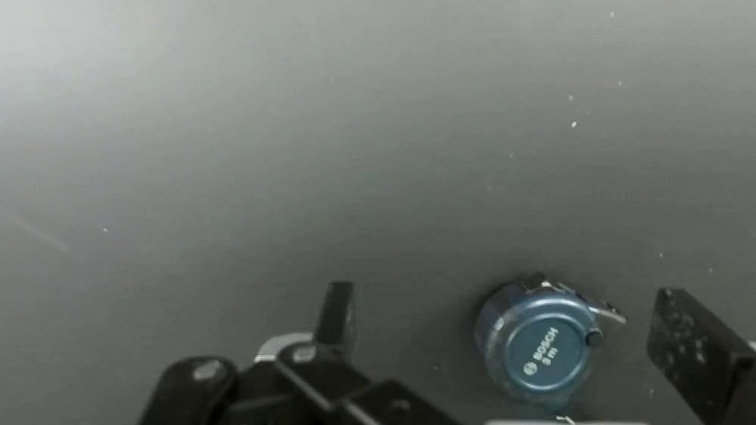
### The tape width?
6.1 centimetres

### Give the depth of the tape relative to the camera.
26.9 centimetres

